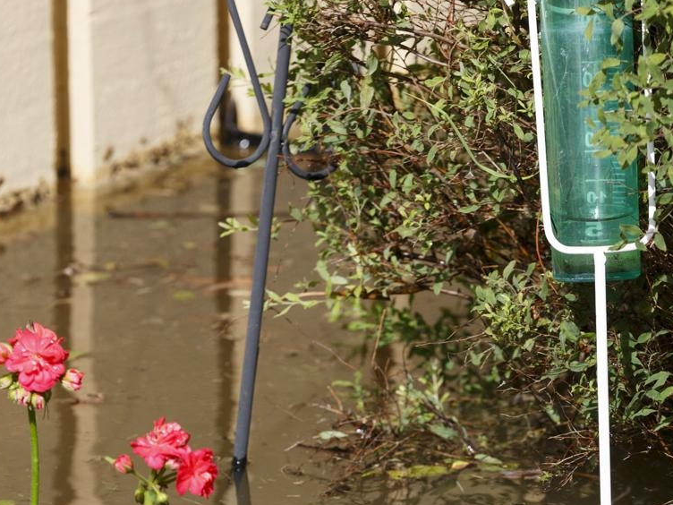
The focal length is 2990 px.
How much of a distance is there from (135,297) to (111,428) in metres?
2.47

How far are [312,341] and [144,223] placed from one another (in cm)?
424

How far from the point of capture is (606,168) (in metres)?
5.65

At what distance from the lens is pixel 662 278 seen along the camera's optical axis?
6183 millimetres

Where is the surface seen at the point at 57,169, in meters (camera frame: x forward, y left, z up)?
(13.37, 1.25, 0.37)

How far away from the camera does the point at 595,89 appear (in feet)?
17.5

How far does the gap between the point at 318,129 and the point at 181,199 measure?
20.7 ft

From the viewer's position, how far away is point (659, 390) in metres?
6.51

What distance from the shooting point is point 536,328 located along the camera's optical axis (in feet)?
21.5

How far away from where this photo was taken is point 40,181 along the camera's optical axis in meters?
12.9

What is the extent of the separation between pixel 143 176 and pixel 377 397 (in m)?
6.14

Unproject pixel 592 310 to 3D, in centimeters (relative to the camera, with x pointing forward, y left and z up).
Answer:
(642, -55, -12)

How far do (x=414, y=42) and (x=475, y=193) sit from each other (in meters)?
0.42

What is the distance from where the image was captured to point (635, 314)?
6543 millimetres

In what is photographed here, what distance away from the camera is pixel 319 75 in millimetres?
7077

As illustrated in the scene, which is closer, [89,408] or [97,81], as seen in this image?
[89,408]

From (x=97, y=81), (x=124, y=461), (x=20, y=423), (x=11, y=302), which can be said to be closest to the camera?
(x=124, y=461)

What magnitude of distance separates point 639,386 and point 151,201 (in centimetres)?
699

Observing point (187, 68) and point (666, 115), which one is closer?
point (666, 115)

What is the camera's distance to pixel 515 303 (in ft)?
21.2

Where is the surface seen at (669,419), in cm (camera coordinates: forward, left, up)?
(650, -72, -36)

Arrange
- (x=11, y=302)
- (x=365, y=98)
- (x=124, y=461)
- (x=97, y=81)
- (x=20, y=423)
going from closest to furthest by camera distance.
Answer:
(x=124, y=461), (x=365, y=98), (x=20, y=423), (x=11, y=302), (x=97, y=81)
